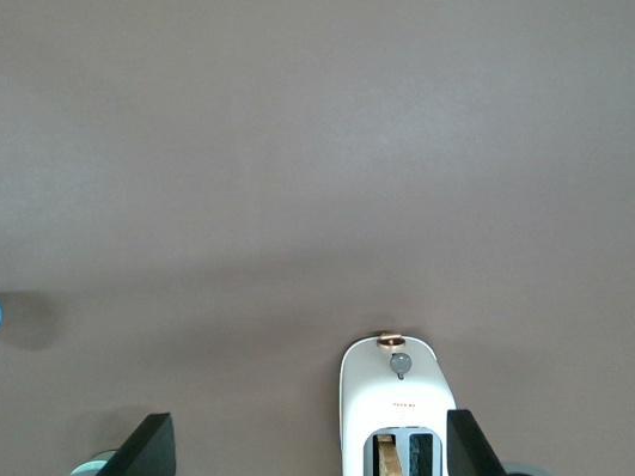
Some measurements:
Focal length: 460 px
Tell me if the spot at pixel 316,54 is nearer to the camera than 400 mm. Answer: No.
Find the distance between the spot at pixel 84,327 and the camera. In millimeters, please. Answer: 681 mm.
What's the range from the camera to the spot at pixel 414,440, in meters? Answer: 0.531 m.
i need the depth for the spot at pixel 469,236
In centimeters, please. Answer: 62.5 cm.
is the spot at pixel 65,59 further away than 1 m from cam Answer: No.
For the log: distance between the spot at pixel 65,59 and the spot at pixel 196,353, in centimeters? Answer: 43.6 cm.
